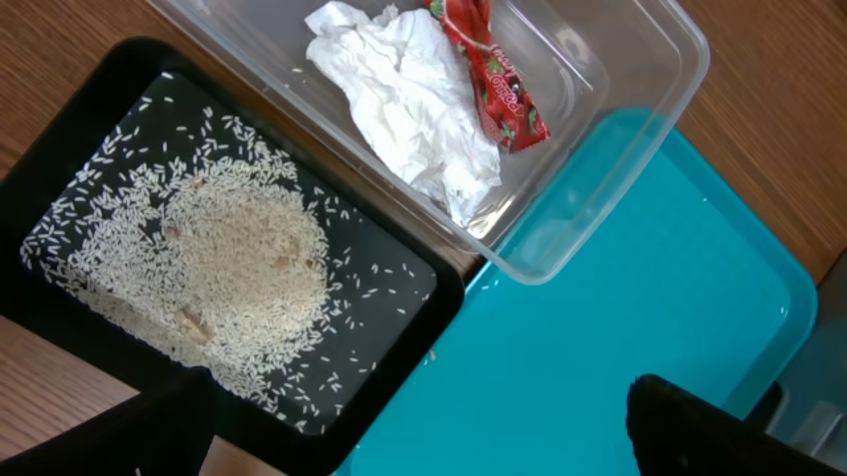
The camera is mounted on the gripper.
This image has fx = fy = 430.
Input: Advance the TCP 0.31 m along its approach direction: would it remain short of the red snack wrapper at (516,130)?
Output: no
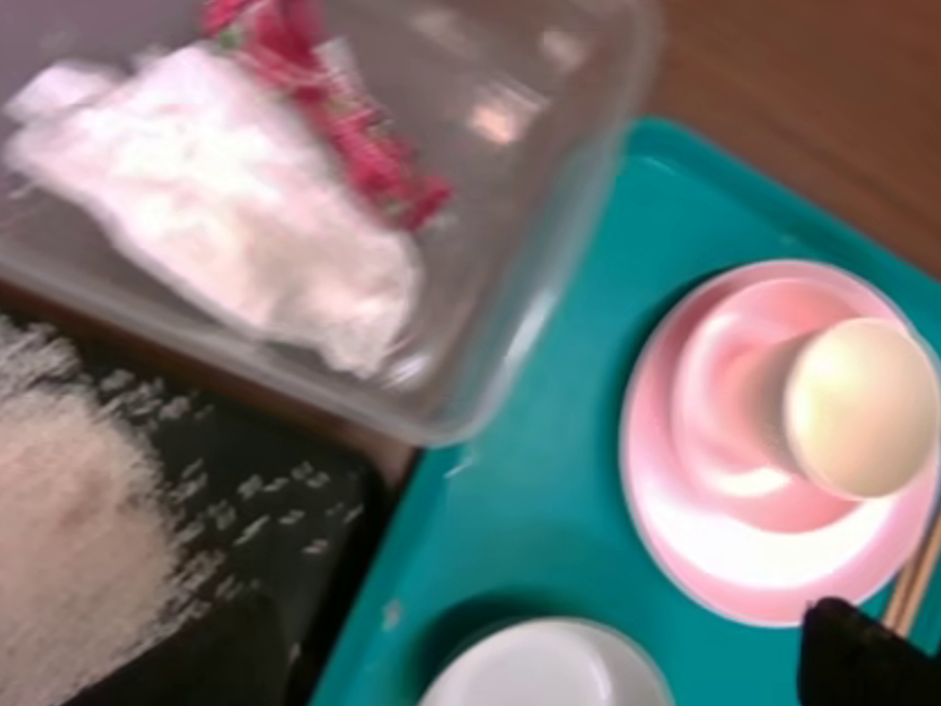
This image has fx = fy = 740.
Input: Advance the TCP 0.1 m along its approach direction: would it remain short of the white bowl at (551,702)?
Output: yes
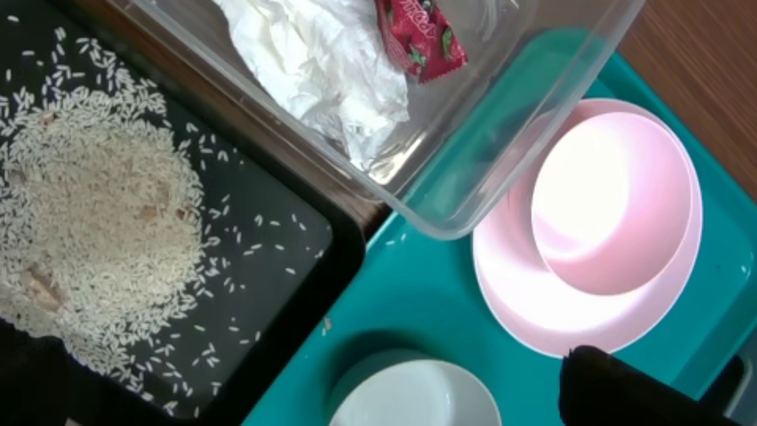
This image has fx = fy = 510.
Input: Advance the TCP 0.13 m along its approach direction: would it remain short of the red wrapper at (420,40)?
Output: yes
